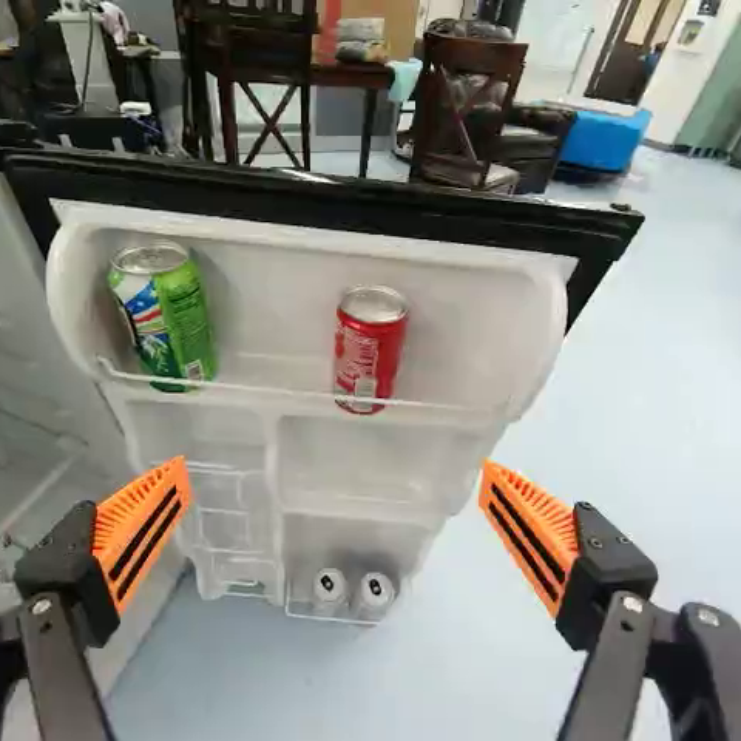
Prompt: Let me know the length of the red can at (369, 348).
Response: 10.9 cm

Prompt: width of the red can at (369, 348)?
Response: 5.1 cm

Prompt: Can you tell how far the swung-out fridge door is from the camera?
Response: 46.0 cm

Prompt: Can you estimate how far the red can at (369, 348) is from the swung-out fridge door?
Response: 22.5 cm

Prompt: I'd like the distance from the camera to the green can at (172, 314).
Response: 27.5 cm

